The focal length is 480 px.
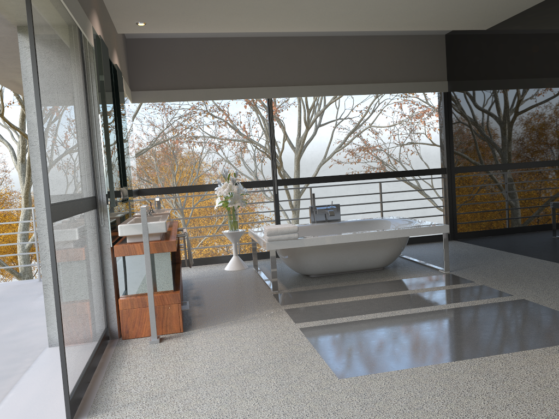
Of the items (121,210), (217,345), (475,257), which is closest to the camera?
(217,345)

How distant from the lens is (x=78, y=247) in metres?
3.75

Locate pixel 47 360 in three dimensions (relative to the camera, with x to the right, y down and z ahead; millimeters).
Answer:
(-1565, 1056, 3269)

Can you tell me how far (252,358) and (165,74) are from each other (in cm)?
436

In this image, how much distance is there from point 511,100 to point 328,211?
99.3 inches

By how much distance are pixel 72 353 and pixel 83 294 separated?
44 centimetres

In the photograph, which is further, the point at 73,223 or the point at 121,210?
the point at 121,210

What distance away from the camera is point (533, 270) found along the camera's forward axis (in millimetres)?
4917

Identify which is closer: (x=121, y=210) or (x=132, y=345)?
(x=132, y=345)

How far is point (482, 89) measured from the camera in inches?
245

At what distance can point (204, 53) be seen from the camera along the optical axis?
20.8 feet

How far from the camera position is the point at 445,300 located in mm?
4057

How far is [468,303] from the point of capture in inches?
156

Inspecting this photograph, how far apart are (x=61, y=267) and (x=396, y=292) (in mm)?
2872

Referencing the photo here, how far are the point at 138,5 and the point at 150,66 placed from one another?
1799mm

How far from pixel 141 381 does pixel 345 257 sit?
282 centimetres

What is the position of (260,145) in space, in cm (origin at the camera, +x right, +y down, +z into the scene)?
(-79, -240, 1979)

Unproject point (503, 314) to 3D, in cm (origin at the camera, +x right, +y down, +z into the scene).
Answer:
(167, 82, 360)

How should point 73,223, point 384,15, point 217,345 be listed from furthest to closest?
point 384,15 → point 73,223 → point 217,345

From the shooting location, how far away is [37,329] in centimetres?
403

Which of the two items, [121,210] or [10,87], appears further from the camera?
[10,87]

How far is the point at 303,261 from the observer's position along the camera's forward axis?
202 inches

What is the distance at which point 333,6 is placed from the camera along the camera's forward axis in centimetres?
484
